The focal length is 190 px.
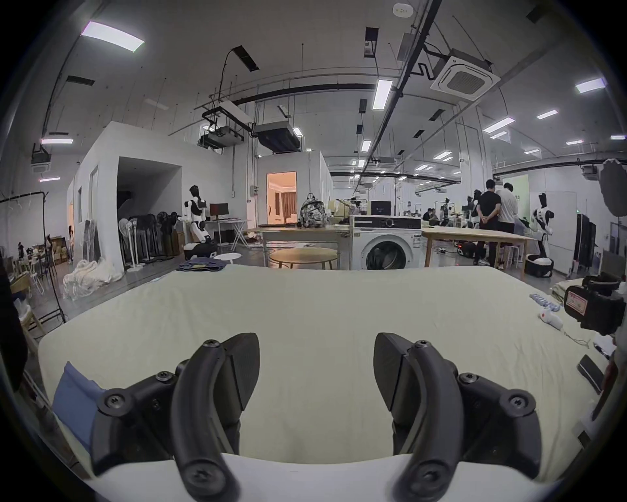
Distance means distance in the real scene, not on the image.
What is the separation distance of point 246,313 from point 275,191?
7064 millimetres

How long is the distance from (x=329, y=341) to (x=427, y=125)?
10064 millimetres

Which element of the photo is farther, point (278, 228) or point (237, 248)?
point (237, 248)

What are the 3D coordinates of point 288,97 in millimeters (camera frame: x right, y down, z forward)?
(-900, -5469, 5107)

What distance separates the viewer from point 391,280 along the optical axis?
0.829 meters

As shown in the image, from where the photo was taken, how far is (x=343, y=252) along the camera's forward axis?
1.789 meters

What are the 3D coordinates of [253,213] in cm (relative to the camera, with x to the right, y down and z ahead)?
(-215.6, -135.6, 635.4)

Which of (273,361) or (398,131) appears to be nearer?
(273,361)

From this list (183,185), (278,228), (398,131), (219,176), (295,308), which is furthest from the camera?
(398,131)

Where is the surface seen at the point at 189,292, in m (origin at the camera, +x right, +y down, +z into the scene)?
(-0.506, 0.168, 0.639)

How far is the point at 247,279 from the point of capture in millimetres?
852

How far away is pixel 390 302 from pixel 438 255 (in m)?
4.101

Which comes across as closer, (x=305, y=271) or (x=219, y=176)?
(x=305, y=271)

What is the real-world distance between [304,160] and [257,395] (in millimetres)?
6802

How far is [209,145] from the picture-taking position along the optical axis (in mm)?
4966

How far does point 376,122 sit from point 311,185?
186.23 inches

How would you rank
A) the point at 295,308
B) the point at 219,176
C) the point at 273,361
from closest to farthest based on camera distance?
the point at 273,361 → the point at 295,308 → the point at 219,176

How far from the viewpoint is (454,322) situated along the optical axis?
0.439 m

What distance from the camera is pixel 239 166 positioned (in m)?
5.661

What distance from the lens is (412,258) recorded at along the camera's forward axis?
144.4 centimetres

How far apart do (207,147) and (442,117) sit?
30.657 feet

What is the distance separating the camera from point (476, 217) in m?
3.095

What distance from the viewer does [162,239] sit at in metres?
3.712
